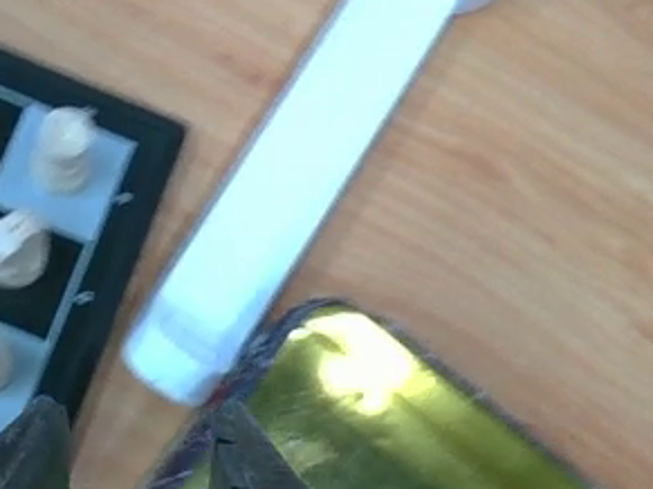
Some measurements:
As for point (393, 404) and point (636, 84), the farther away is point (636, 84).
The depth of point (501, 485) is 306 millimeters.
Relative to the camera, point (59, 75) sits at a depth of 280 millimeters.
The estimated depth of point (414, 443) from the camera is 301 millimeters.
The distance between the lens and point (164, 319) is 264 millimeters.
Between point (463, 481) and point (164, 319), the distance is 108 millimeters.
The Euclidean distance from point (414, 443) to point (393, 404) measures 14 millimeters.
